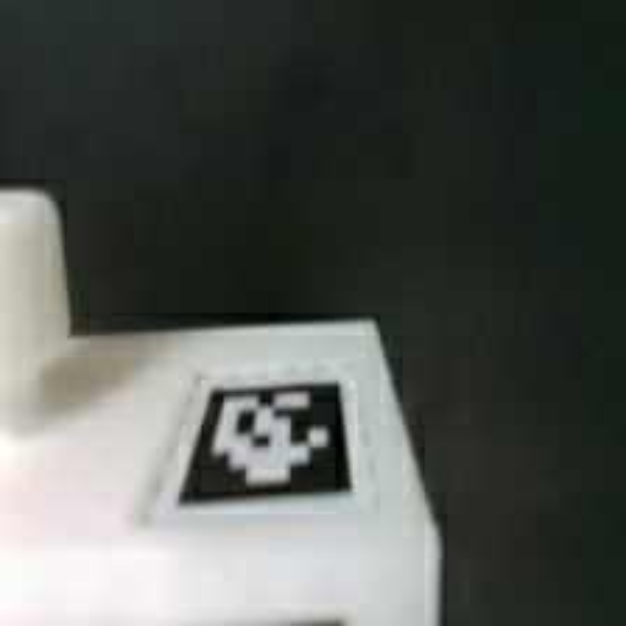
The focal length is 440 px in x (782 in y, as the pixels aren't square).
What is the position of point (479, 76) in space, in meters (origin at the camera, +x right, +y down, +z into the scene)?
(0.045, -0.036, 0.123)

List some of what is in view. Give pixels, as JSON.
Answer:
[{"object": "tag", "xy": [272, 448]}]

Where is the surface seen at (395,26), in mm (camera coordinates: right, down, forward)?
(21, -43, 120)

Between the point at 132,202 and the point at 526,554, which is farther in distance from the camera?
the point at 526,554

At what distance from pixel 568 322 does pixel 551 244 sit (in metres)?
0.016

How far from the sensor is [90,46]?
119mm

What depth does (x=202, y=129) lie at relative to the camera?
12.4 cm

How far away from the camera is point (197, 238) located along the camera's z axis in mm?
130

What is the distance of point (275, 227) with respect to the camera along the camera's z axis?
0.130 m

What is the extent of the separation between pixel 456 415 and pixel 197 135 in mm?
94

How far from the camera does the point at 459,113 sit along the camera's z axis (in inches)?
4.92

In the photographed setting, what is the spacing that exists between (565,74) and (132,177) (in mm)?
123

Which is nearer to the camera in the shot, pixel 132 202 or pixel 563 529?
pixel 132 202

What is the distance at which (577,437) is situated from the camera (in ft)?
0.479

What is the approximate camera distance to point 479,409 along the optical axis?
143 millimetres

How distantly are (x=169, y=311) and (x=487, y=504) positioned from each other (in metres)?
0.110

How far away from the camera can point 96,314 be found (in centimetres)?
13.3
